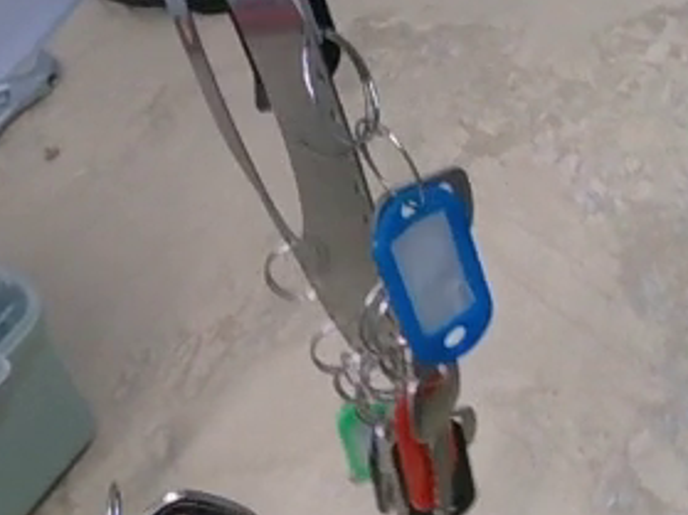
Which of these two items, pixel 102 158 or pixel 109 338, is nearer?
pixel 109 338

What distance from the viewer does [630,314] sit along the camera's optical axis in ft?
1.798

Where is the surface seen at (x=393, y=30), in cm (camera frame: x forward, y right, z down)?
(76.4, 3.0, -15.5)

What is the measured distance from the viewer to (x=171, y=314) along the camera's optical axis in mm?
633

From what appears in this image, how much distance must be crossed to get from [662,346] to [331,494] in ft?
0.566

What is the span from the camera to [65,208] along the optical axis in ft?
2.401

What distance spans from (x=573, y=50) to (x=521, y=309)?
20.6 cm

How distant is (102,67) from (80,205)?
0.159 m

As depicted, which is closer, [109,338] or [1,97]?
[109,338]

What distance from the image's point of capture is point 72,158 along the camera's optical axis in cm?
76.9

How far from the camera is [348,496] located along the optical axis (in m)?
0.514

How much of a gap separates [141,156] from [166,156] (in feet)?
0.070

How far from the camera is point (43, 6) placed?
93.1cm

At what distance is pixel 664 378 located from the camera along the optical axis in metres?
0.518

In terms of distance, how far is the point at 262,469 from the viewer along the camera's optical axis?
53.7 centimetres

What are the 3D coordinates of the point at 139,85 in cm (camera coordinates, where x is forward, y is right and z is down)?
(81.2, -15.8, -13.1)

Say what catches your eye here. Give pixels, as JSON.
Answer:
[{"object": "keyring", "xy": [287, 92]}]
